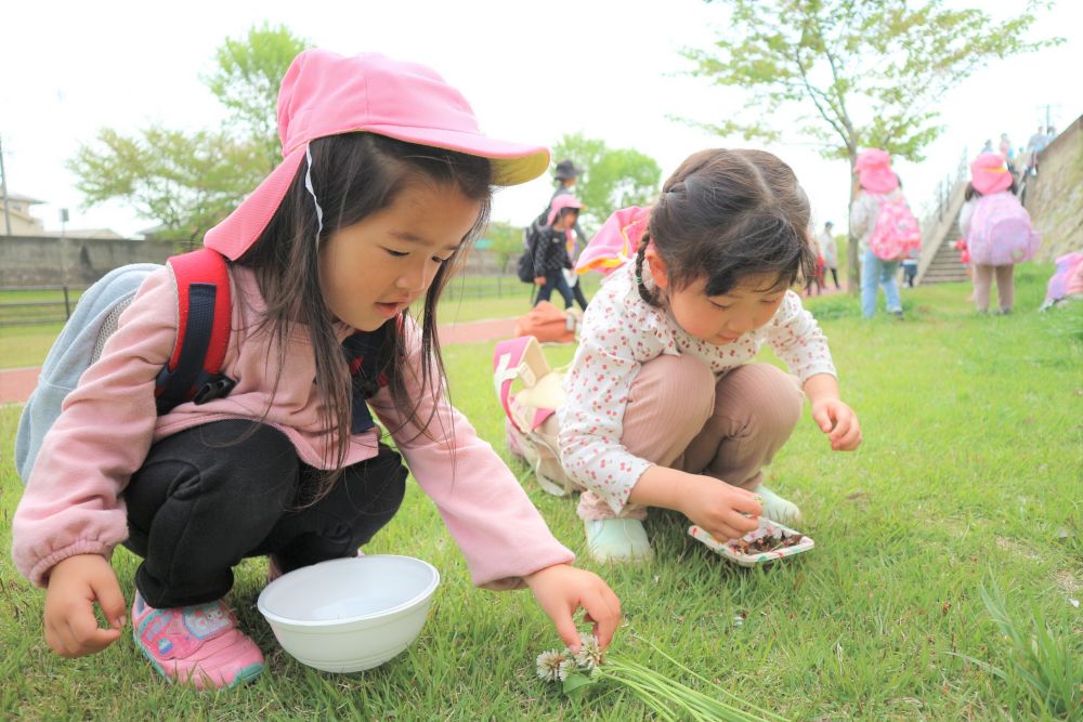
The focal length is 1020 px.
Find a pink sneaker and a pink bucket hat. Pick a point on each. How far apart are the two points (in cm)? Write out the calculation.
Pink sneaker: at (196, 644), depth ≈ 89.0 cm
Pink bucket hat: at (373, 112), depth ≈ 83.5 cm
Difference across the image ≈ 48.1 cm
Depth difference = 89.0 - 83.5 = 5.5 cm
Total distance = √(difference across the image² + depth difference²) = √(48.1² + 5.5²) = 48.4 cm
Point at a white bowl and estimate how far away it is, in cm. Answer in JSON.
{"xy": [350, 611], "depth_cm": 92.8}
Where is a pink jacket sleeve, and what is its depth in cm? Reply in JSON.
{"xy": [96, 442], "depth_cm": 82.1}
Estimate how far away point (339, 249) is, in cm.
87.4
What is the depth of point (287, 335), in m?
0.896
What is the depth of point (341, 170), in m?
0.848
